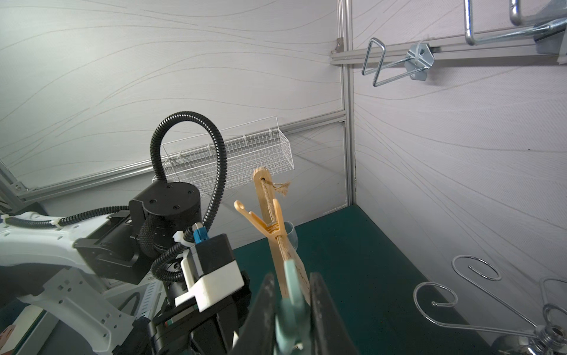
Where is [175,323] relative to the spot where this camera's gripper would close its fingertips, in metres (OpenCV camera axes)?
(-0.114, 0.088, 0.101)

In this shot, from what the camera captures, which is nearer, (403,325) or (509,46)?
(509,46)

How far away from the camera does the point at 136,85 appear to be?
52.8 cm

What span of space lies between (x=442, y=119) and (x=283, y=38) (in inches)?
18.19

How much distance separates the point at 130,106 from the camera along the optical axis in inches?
21.39

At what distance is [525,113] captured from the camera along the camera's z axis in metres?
0.291

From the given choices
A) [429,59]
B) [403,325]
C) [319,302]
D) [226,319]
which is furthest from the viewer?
[403,325]

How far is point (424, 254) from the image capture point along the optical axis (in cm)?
56.9

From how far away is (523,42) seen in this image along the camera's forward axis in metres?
0.236

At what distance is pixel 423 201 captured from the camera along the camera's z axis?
0.519 meters

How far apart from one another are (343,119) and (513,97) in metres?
0.460

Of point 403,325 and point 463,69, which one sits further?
point 403,325

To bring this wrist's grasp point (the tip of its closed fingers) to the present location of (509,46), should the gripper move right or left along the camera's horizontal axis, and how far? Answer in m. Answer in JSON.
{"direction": "right", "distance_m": 0.275}

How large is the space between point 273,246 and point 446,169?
426 mm

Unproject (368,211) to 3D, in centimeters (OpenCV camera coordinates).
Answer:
(31.6, 14.4, 80.8)

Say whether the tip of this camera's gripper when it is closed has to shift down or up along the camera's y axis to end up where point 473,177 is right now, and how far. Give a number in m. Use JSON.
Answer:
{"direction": "up", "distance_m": 0.043}

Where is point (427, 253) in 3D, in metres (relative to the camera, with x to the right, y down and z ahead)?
(0.381, 0.209, 0.555)

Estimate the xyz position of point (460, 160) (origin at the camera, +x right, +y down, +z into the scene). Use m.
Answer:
(0.342, -0.023, 0.400)

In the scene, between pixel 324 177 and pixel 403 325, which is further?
pixel 324 177

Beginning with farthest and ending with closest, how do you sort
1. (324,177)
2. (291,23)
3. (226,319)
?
1. (324,177)
2. (291,23)
3. (226,319)

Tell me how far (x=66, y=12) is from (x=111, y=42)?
8.3 centimetres

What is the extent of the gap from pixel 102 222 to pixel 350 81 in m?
0.701

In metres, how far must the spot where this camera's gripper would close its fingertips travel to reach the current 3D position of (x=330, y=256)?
0.665

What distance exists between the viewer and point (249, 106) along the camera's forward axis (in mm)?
632

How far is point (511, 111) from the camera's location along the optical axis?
0.305 metres

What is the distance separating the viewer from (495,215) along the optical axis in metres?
0.366

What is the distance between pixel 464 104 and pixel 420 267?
1.486 ft
